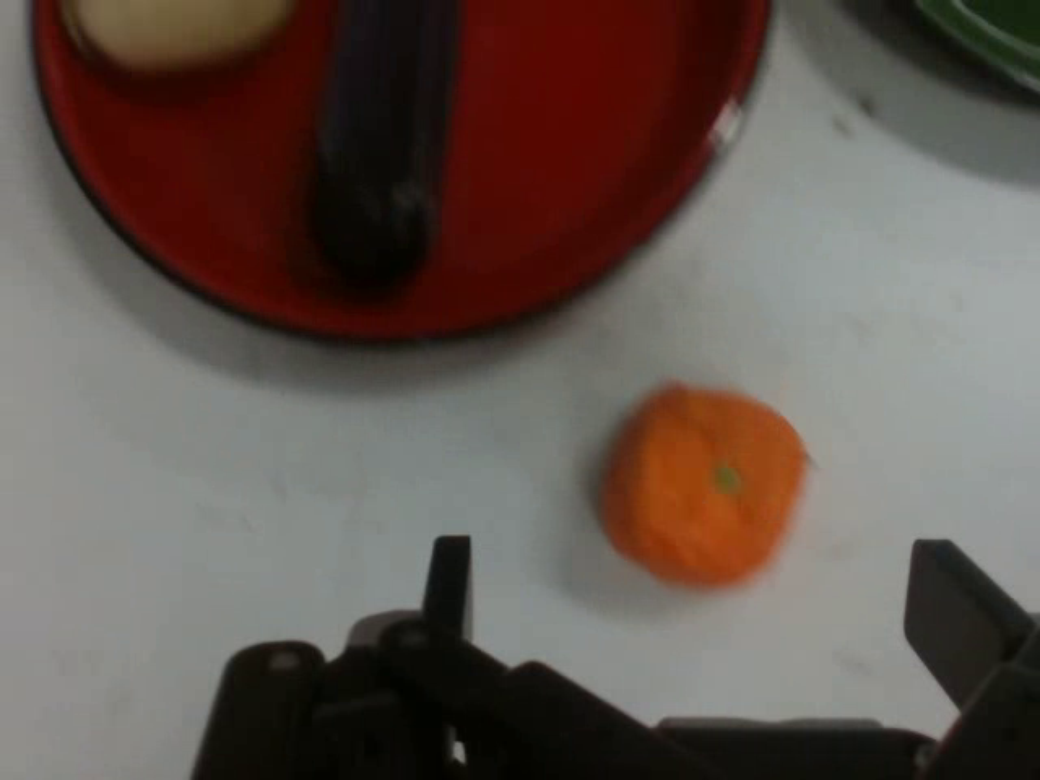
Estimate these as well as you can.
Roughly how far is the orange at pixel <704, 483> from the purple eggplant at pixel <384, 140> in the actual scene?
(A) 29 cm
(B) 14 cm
B

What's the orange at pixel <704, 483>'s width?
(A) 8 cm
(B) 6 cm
B

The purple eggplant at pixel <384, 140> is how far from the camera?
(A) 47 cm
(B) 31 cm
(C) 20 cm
B

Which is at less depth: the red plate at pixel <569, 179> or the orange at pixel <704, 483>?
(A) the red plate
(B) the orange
B

